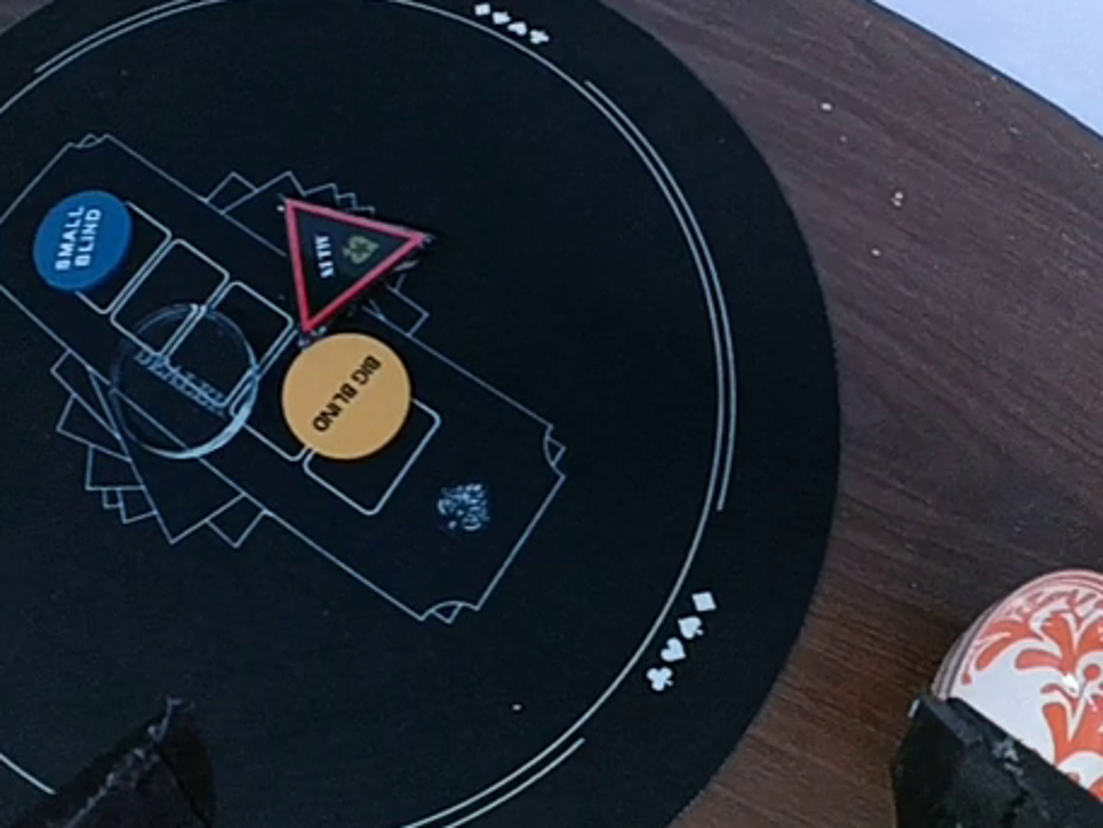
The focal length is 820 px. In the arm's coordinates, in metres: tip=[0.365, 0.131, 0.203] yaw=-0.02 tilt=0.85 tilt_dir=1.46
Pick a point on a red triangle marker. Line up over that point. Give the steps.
Red triangle marker: at (341, 249)
Where the gripper would land: (506, 713)
Offset right in the image ≈ -0.067 m
Offset up in the image ≈ 0.173 m
Image right, in the arm's axes = (cos(yaw), sin(yaw)) = (cos(-0.02), sin(-0.02)) = (1.000, -0.020)
Image up, in the arm's axes = (-sin(yaw), cos(yaw)) = (0.020, 1.000)
Move = offset right × image right + offset up × image up = -0.067 × (1.000, -0.020) + 0.173 × (0.020, 1.000) = (-0.064, 0.174) m
Goal = tip + move = (0.365, 0.131) + (-0.064, 0.174) = (0.301, 0.305) m
Distance to move = √((-0.064)² + 0.174²) = 0.185 m
Already lined up (within 0.02 m)? 0.185 ≥ 0.02, so no
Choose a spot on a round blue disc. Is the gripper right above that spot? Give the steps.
Round blue disc: at (85, 235)
Where the gripper would land: (506, 713)
Offset right in the image ≈ -0.186 m
Offset up in the image ≈ 0.181 m
Image right, in the arm's axes = (cos(yaw), sin(yaw)) = (cos(-0.02), sin(-0.02)) = (1.000, -0.020)
Image up, in the arm's axes = (-sin(yaw), cos(yaw)) = (0.020, 1.000)
Move = offset right × image right + offset up × image up = -0.186 × (1.000, -0.020) + 0.181 × (0.020, 1.000) = (-0.182, 0.185) m
Goal = tip + move = (0.365, 0.131) + (-0.182, 0.185) = (0.183, 0.316) m
Distance to move = √((-0.182)² + 0.185²) = 0.260 m
Lined up (within 0.02 m)? 0.260 ≥ 0.02, so no
